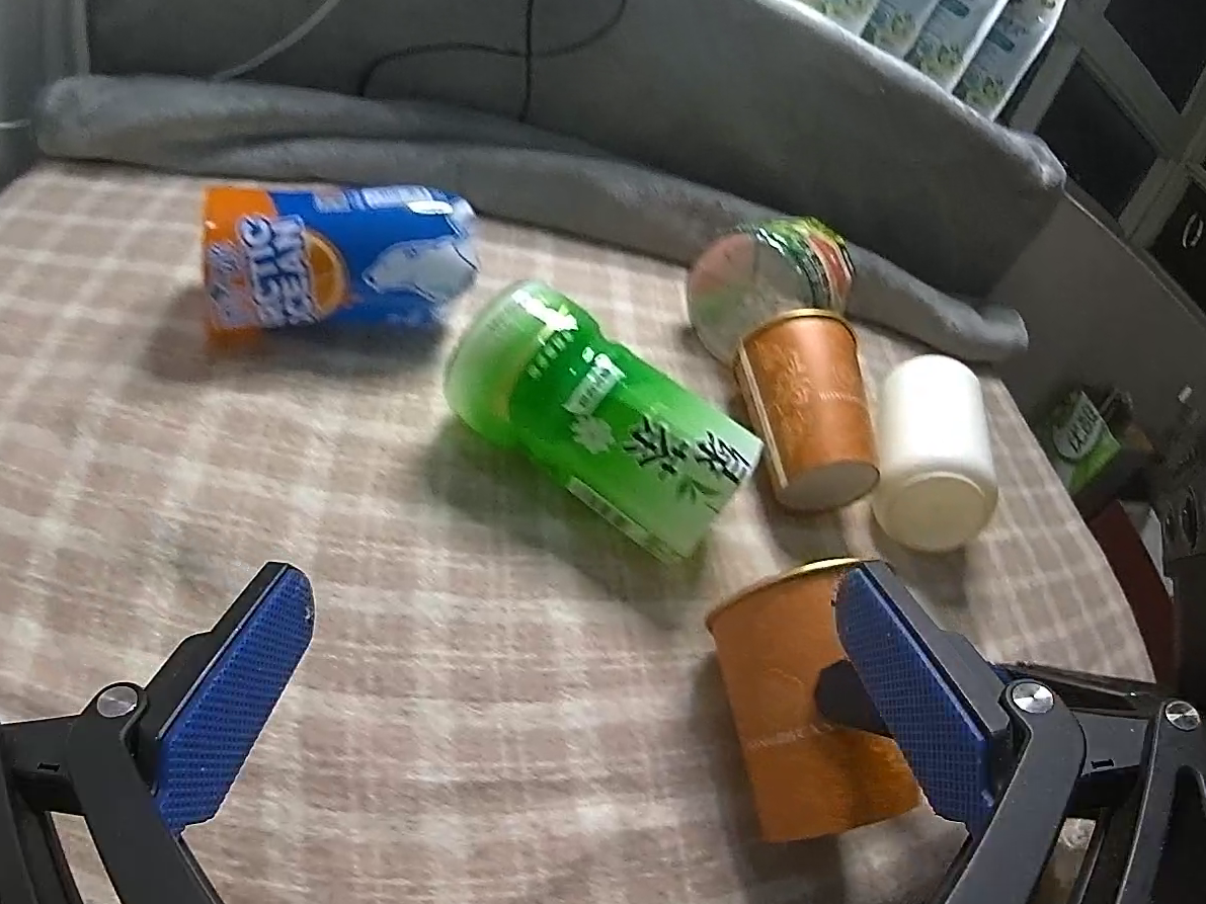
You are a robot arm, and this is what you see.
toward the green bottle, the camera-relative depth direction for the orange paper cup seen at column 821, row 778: farther
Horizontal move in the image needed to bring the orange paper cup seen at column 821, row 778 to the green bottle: left.
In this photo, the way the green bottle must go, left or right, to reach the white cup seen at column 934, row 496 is right.
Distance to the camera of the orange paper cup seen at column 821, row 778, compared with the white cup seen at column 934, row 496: closer.
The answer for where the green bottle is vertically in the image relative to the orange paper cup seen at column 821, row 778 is up.
